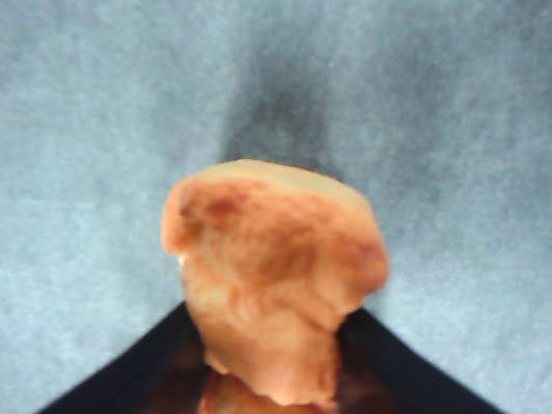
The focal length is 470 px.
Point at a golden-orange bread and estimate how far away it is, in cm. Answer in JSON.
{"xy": [279, 246], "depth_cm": 8.7}
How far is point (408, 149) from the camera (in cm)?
12.5
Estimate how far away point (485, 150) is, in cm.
12.2
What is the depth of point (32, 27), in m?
0.135
